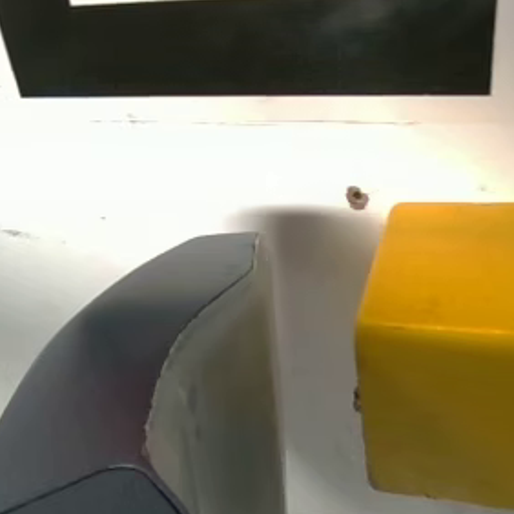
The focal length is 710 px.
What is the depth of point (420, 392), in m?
0.12
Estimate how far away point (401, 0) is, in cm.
12.0
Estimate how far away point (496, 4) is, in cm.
11.7
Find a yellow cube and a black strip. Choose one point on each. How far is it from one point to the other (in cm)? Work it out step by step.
Yellow cube: at (491, 330), depth ~ 10.7 cm
Black strip: at (414, 39), depth ~ 12.4 cm
Gap in the image plane ~ 5.1 cm
Depth gap = 12.4 - 10.7 = 1.7 cm
Straight-line distance = sqrt(gap in the image plane**2 + depth gap**2) = sqrt(5.1**2 + 1.7**2) = 5.4 cm
